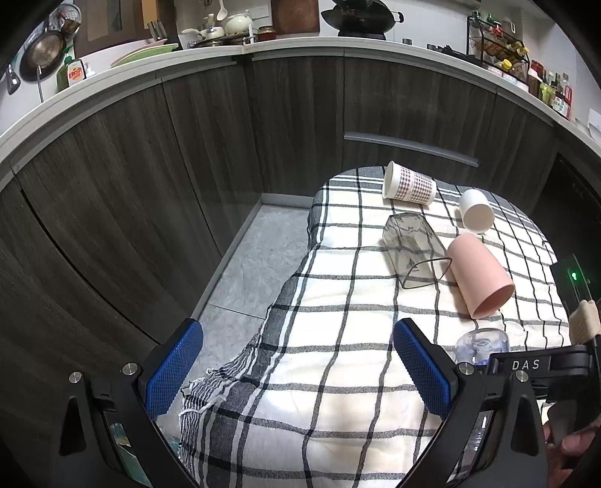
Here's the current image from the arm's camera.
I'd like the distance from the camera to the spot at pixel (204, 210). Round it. about 0.69 metres
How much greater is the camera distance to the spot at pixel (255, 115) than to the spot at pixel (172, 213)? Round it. about 0.28 metres
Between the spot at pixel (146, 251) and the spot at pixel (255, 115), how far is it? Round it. about 0.70 metres
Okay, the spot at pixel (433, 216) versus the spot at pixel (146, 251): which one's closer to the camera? the spot at pixel (433, 216)
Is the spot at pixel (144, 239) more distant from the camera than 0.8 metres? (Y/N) N
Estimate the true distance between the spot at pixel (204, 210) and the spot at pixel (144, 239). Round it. about 0.26 metres
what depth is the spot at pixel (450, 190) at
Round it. about 0.43 metres
